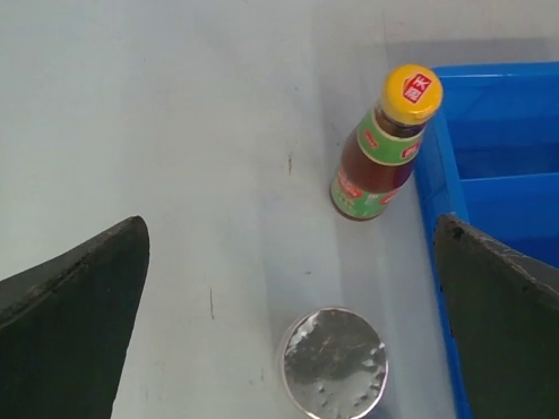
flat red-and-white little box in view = No
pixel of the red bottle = 388,146
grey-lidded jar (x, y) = 334,364
